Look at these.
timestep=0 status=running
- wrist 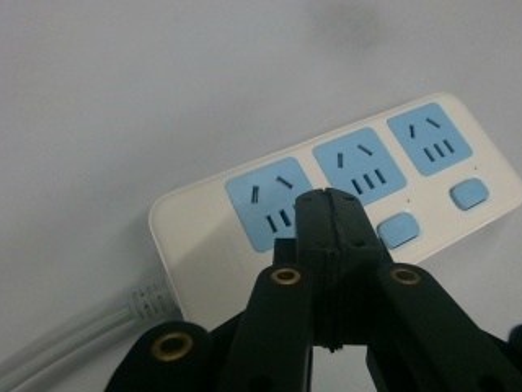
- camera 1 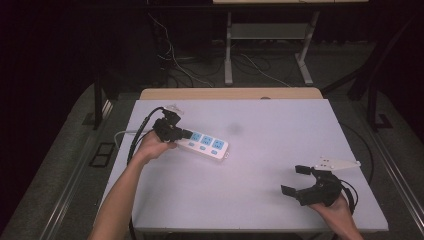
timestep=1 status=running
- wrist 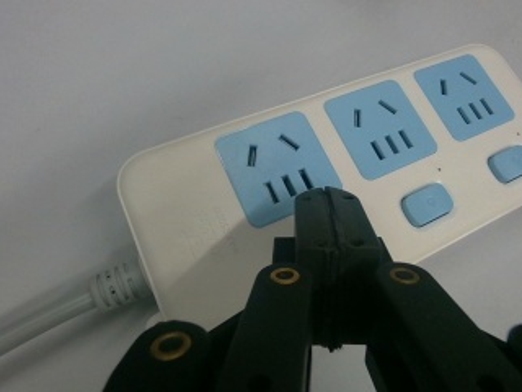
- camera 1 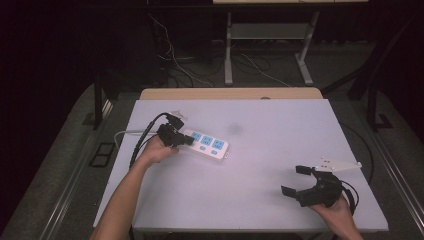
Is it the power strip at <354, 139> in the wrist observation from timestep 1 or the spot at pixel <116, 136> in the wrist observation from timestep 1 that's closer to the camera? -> Depth-wise, of the power strip at <354, 139> in the wrist observation from timestep 1 and the spot at pixel <116, 136> in the wrist observation from timestep 1, the nearer is the power strip at <354, 139> in the wrist observation from timestep 1.
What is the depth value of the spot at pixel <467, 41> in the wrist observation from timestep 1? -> The spot at pixel <467, 41> in the wrist observation from timestep 1 is at a depth of 18.9 cm.
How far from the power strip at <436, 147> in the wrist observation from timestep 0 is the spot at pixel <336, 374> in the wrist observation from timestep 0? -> The estimated distance from the power strip at <436, 147> in the wrist observation from timestep 0 to the spot at pixel <336, 374> in the wrist observation from timestep 0 is 11.6 cm.
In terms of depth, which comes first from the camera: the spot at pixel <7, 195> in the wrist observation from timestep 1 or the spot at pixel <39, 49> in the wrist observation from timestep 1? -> Looking at the spot at pixel <7, 195> in the wrist observation from timestep 1 and the spot at pixel <39, 49> in the wrist observation from timestep 1, the camera sits closer to the spot at pixel <7, 195> in the wrist observation from timestep 1.
